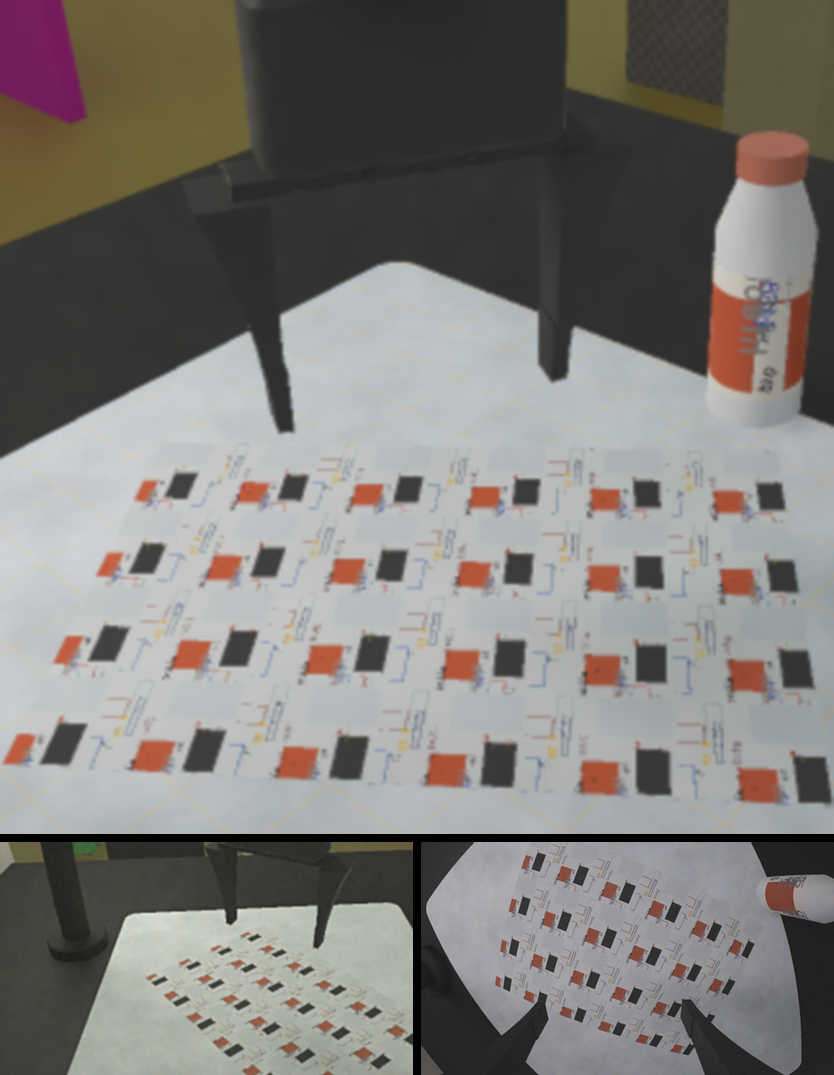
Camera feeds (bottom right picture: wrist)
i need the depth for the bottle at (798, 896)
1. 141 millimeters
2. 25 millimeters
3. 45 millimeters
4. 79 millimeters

1

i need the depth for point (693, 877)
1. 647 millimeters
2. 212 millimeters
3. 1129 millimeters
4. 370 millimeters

2

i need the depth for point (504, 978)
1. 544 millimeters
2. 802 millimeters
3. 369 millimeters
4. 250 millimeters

4

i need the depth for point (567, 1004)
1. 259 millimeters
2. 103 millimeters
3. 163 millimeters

1

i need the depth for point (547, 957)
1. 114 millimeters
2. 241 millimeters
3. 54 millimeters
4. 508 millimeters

2

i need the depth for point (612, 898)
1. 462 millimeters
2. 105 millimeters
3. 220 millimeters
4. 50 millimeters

3

